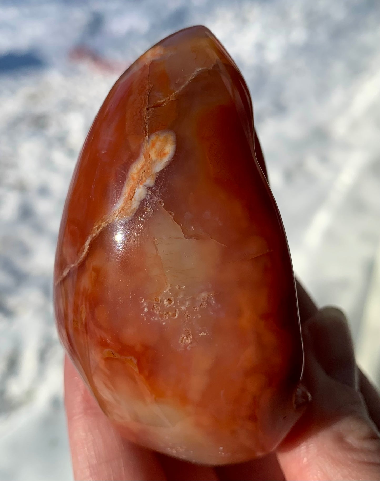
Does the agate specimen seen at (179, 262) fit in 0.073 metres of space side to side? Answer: Yes.
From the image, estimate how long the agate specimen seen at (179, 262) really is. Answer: Roughly 9.0 centimetres.
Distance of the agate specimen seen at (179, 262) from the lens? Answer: Roughly 14.2 centimetres.
